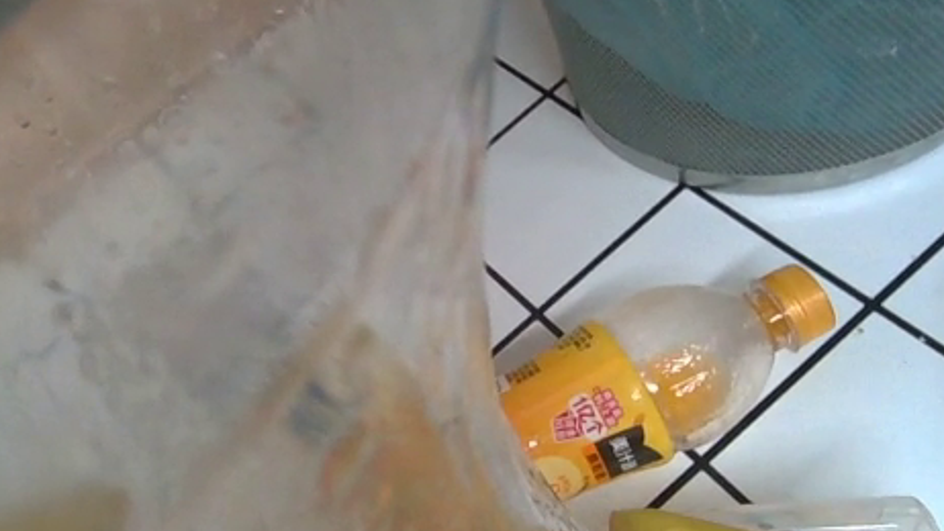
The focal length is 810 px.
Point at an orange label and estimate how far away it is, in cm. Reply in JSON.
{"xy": [577, 403], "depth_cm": 30.2}
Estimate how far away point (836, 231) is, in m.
0.36
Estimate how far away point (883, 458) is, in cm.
30.7
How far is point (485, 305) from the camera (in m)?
0.40
